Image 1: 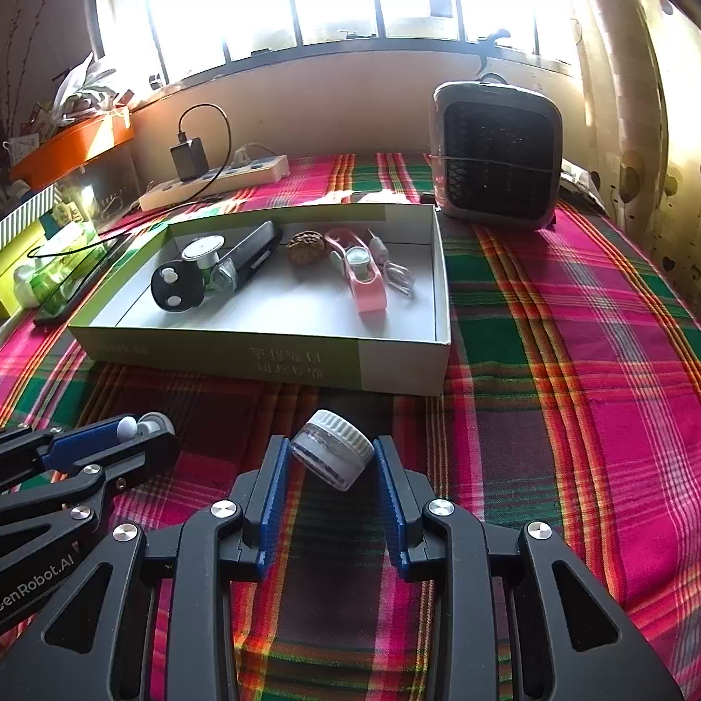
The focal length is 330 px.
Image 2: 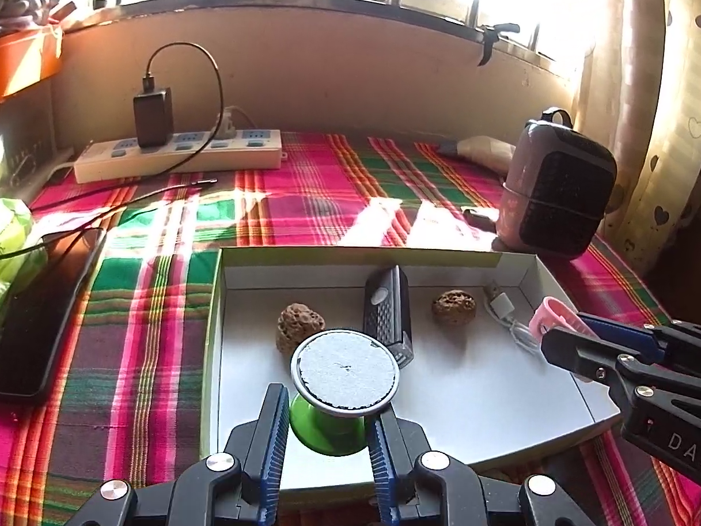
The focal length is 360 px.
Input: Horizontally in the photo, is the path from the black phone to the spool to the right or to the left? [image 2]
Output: Right
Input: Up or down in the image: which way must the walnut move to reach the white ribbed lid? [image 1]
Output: Down
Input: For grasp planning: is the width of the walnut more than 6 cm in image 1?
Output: Nope
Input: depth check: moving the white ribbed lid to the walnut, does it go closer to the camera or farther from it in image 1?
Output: Farther
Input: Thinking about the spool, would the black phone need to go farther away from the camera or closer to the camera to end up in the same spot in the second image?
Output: Closer
